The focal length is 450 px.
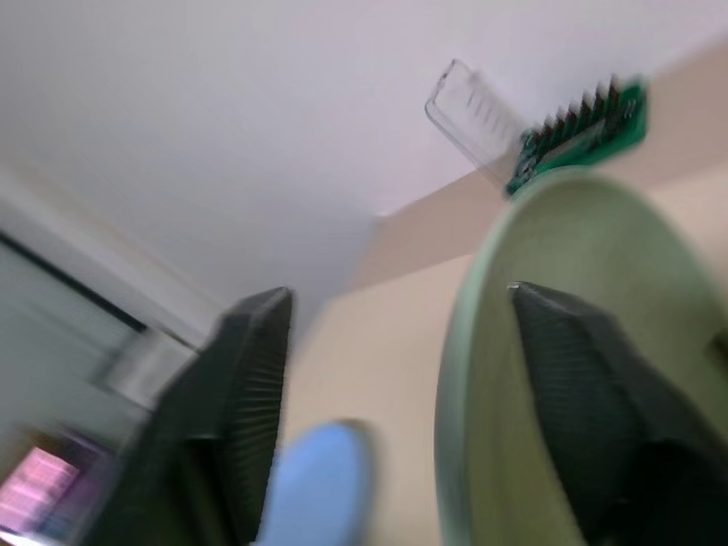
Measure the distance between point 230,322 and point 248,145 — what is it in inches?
34.11

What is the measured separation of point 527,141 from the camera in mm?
583

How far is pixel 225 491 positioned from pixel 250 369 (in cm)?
1.8

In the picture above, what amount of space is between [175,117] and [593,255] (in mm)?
922

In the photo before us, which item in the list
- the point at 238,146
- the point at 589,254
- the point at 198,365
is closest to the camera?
the point at 198,365

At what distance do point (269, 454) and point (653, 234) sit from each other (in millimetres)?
172

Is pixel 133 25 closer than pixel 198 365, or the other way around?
pixel 198 365

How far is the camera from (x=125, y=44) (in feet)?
2.668

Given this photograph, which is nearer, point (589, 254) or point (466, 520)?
point (466, 520)

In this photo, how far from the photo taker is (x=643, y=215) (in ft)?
0.573

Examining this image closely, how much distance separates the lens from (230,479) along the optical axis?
2.46 inches

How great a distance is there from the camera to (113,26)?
2.610ft

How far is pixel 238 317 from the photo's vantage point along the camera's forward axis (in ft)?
0.265

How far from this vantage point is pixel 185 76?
81.7 cm

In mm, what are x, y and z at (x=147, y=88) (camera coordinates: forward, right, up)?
(869, -412, 361)

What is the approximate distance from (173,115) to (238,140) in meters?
0.148

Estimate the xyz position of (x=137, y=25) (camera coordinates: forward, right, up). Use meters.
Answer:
(0.778, -0.388, 0.434)

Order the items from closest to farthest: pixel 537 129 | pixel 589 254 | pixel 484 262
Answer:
pixel 484 262
pixel 589 254
pixel 537 129

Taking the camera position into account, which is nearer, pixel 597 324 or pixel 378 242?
pixel 597 324

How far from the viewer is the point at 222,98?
2.692ft

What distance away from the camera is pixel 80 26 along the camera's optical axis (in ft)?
2.688

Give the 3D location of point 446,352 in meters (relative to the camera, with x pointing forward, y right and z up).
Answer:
(0.105, 0.021, -0.019)

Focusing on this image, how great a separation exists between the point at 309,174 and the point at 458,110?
1.104 feet
